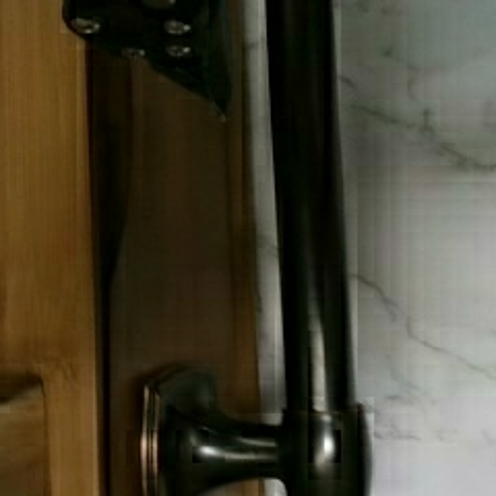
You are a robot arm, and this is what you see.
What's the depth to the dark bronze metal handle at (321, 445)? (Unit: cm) 18.4
